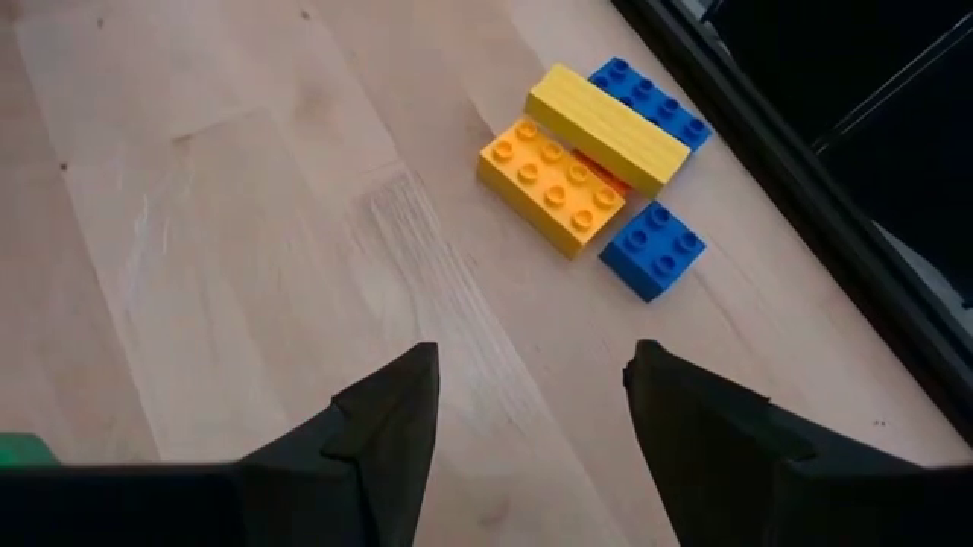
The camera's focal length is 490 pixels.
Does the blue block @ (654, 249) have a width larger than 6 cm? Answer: no
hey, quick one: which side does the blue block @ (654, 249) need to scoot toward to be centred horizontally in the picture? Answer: left
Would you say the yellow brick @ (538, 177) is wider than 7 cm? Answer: no
